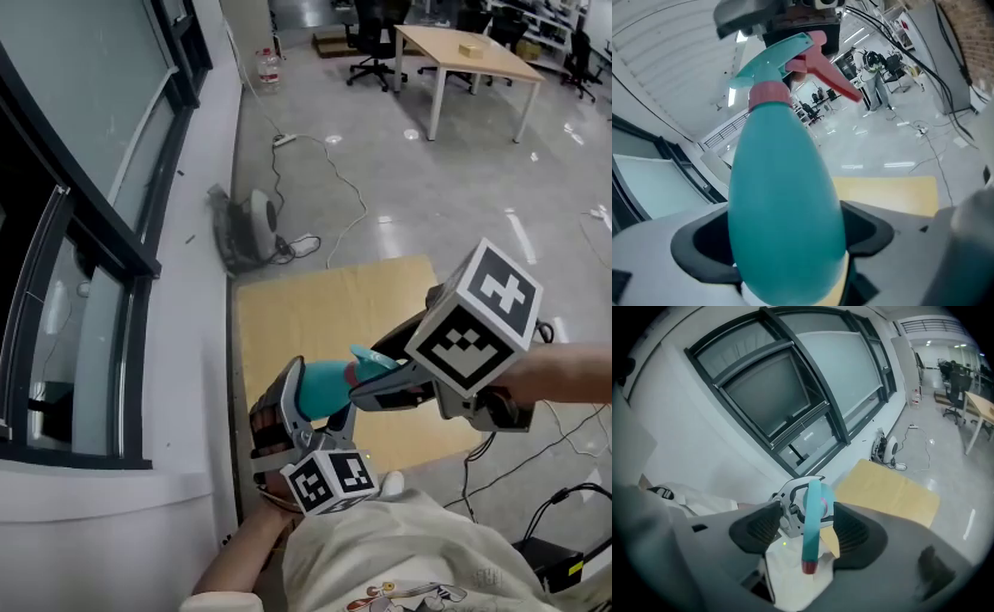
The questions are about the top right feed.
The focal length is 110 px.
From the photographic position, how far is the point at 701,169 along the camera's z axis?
234.2 centimetres

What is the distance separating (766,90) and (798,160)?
73 mm

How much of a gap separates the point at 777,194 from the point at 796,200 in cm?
1.3

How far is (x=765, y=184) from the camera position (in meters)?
0.067

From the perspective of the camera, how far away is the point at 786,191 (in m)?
0.068

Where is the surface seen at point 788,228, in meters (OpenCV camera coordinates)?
(-0.008, 0.048, 0.062)

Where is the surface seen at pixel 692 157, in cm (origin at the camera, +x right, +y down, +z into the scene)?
(-315.6, 18.3, 220.8)

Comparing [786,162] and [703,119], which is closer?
[786,162]

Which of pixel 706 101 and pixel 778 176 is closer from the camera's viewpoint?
pixel 778 176

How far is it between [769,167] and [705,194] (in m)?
2.753

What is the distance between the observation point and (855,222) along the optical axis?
7.8cm

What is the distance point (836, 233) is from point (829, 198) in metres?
0.029

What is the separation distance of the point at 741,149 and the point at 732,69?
3.092 m

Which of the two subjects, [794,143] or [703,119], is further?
[703,119]

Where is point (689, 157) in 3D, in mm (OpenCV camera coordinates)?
(-3209, 162, 2166)

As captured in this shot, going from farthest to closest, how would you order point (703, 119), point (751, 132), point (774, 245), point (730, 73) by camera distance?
point (703, 119) > point (730, 73) > point (751, 132) > point (774, 245)

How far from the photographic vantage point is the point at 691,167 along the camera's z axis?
210.3 centimetres

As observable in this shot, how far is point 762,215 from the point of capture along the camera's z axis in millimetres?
62

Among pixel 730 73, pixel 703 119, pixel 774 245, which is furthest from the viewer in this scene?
pixel 703 119

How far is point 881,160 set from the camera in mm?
1549

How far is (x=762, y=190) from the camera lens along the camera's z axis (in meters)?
0.066

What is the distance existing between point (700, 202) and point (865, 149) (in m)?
3.217

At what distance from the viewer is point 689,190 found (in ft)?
4.295
